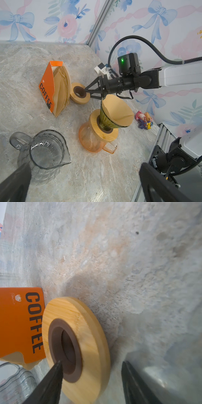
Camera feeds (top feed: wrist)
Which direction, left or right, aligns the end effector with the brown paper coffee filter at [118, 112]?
Right!
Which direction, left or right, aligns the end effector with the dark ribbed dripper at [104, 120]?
Right!
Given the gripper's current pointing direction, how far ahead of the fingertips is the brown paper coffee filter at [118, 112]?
Around 0.230 meters to go.
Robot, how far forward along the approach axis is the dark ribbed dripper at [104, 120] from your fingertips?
Around 0.189 meters forward.
